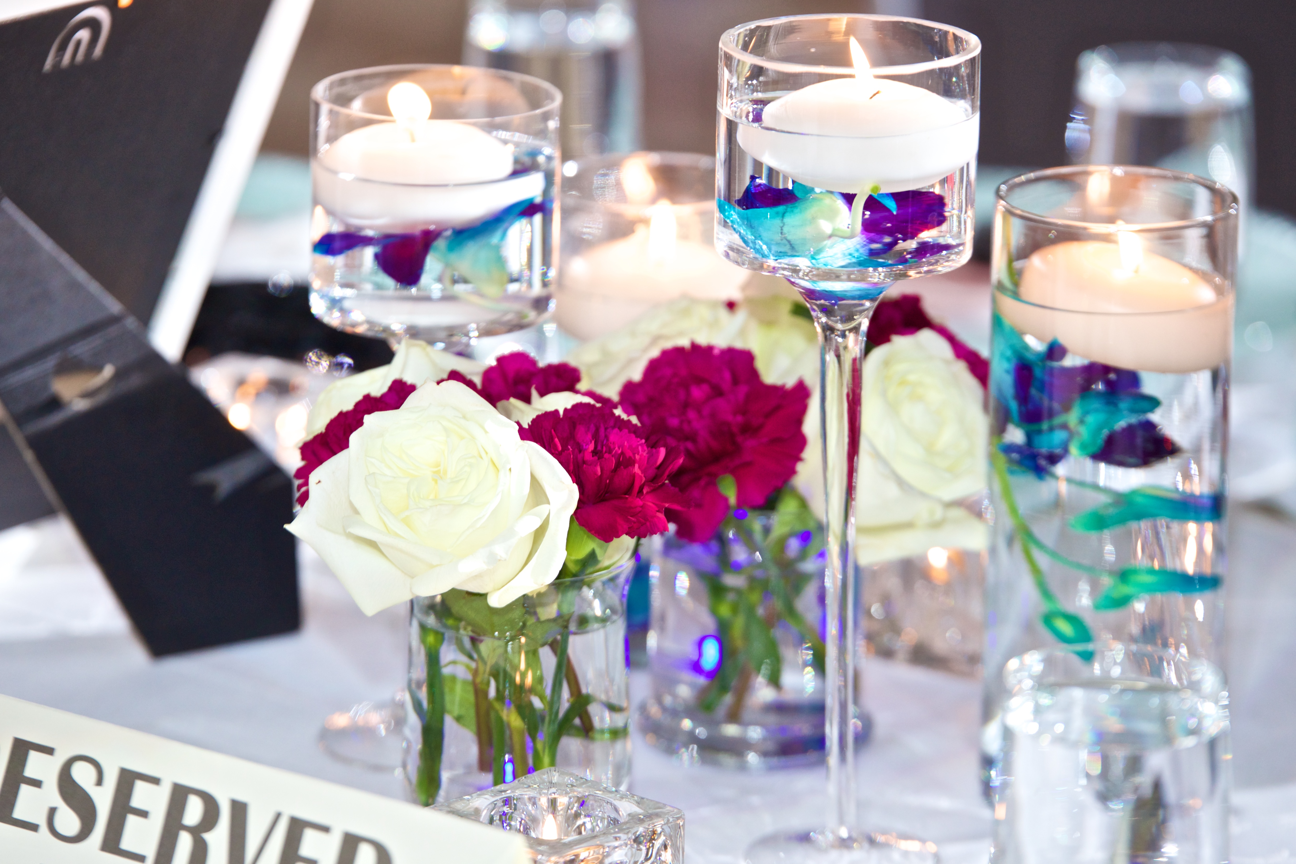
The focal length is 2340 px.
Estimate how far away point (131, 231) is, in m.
0.98
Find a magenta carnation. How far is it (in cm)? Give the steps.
Location: (717, 429)
Edges: (675, 349), (758, 504)
Apparent span = √((758 - 675)² + (504 - 349)²) = 176 px
Real span ≈ 6.3 cm
Distance = focal length × real span / apparent span = 2340 × 6.3 / 176 = 83.8 cm
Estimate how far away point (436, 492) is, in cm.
75.4
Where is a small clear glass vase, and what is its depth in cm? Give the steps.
Location: (739, 645)
Edges: (736, 764), (744, 511)
Apparent span = √((744 - 736)² + (764 - 511)²) = 253 px
Real span ≈ 10.1 cm
Distance = focal length × real span / apparent span = 2340 × 10.1 / 253 = 93.4 cm
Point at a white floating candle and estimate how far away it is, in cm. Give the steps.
Location: (862, 134)
Edges: (738, 134), (976, 136)
Apparent span = √((976 - 738)² + (136 - 134)²) = 238 px
Real span ≈ 7.6 cm
Distance = focal length × real span / apparent span = 2340 × 7.6 / 238 = 74.7 cm
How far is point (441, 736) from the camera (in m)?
0.81
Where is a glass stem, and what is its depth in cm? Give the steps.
Location: (841, 531)
Edges: (837, 294), (841, 834)
Apparent span = √((841 - 837)² + (834 - 294)²) = 540 px
Real span ≈ 18.9 cm
Distance = focal length × real span / apparent span = 2340 × 18.9 / 540 = 81.9 cm
